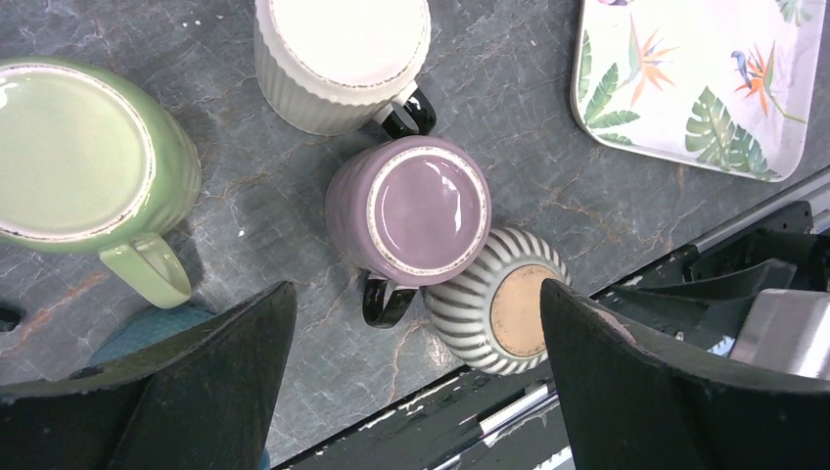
Which side of the image centre is crowded by the mug seen at [102, 171], right or left? Answer: Left
If the camera rolled a half turn around its lens axis, which side of the image would the leaf-print tray seen at [696, 68] be on, right or left? Answer: Left
